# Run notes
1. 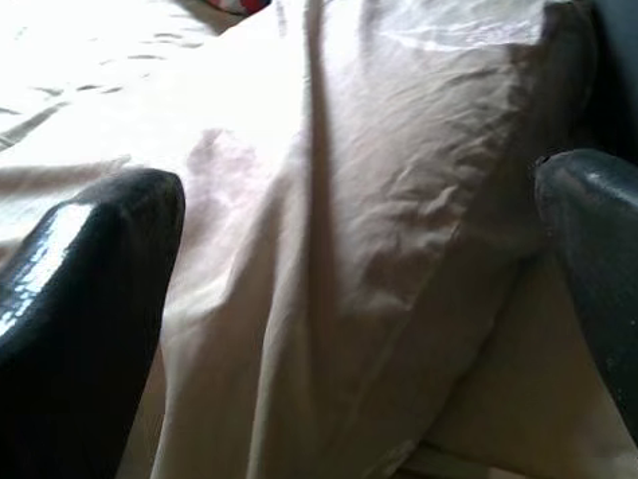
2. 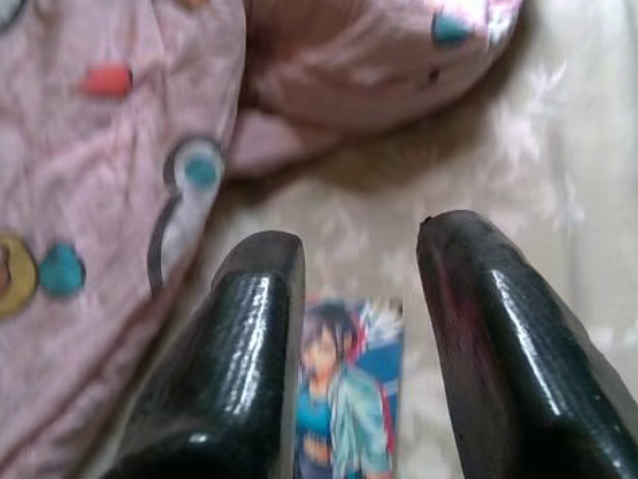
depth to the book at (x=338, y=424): 34.2 cm
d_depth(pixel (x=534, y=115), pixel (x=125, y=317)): 14.0 cm
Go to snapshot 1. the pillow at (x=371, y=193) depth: 28.1 cm
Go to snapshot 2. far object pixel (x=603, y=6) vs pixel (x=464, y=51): pixel (x=603, y=6)
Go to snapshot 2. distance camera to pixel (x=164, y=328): 39.7 cm
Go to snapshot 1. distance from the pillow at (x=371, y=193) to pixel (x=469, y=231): 6.1 cm
